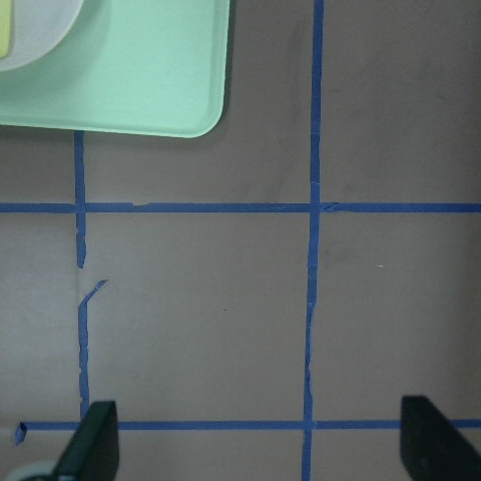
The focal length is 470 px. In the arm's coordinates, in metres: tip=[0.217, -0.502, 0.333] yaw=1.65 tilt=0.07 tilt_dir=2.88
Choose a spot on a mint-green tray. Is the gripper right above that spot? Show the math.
Mint-green tray: pixel (137, 67)
Where the gripper would land: (228, 286)
Error right in the image ~ -0.086 m
Error up in the image ~ 0.220 m
Image right, in the arm's axes = (cos(yaw), sin(yaw)) = (cos(1.65), sin(1.65)) = (-0.079, 0.997)
Image up, in the arm's axes = (-sin(yaw), cos(yaw)) = (-0.997, -0.079)
Move = error right * image right + error up * image up = -0.086 * (-0.079, 0.997) + 0.220 * (-0.997, -0.079) = (-0.213, -0.103) m
New position = tip + move = (0.217, -0.502) + (-0.213, -0.103) = (0.004, -0.605) m
Length of the move = sqrt((-0.213)**2 + (-0.103)**2) = 0.237 m
Lined up (within 0.02 m)? 0.237 >= 0.02, so no
